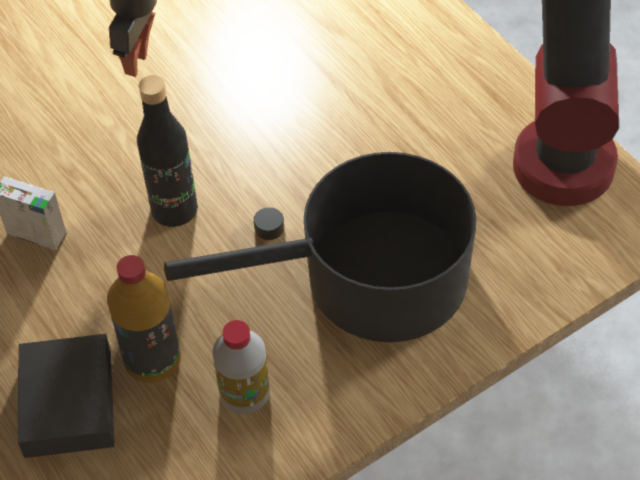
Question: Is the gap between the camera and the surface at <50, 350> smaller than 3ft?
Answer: no

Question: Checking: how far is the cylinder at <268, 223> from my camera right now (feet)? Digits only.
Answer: 5.7

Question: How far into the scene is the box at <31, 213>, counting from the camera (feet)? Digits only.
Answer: 5.6

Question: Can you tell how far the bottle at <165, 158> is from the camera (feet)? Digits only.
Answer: 5.5

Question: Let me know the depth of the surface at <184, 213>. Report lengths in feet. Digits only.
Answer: 5.8

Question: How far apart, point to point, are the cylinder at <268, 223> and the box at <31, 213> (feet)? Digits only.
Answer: 0.9

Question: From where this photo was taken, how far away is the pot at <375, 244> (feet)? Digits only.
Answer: 5.7

